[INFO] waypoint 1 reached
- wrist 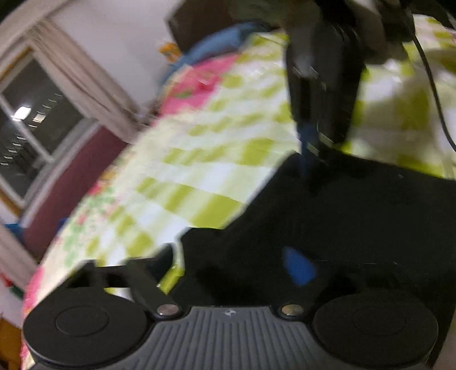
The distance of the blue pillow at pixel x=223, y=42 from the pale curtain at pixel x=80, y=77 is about 176.8 centimetres.
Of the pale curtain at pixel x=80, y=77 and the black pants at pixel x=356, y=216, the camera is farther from the pale curtain.
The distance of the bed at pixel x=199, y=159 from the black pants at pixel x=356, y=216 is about 33.6 centimetres.
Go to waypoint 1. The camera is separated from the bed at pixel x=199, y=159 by 42.6 centimetres.
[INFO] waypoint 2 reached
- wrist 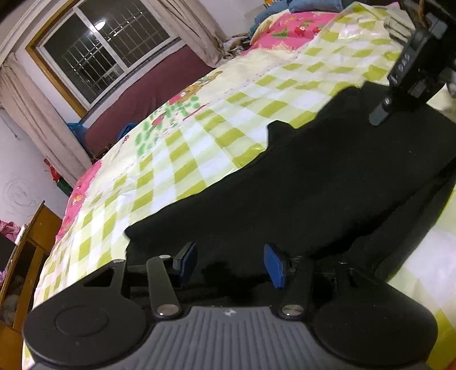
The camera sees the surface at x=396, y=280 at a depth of 11.4 centimetres.
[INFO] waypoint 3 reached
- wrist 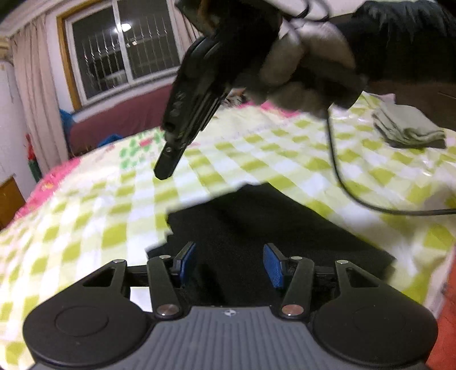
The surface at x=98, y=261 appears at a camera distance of 30.3 centimetres.
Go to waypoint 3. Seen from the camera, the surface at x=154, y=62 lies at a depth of 202.5 centimetres.
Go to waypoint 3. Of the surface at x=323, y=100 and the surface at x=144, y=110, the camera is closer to the surface at x=323, y=100.
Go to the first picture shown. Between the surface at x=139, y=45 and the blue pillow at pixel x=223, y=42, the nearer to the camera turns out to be the blue pillow at pixel x=223, y=42.
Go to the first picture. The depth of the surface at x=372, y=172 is 15.3 centimetres.
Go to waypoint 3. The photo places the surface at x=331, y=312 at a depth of 5.5 centimetres.
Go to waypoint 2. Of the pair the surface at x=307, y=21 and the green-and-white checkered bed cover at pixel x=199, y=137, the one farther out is the surface at x=307, y=21.
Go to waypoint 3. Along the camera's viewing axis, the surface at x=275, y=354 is 4.2 centimetres out.
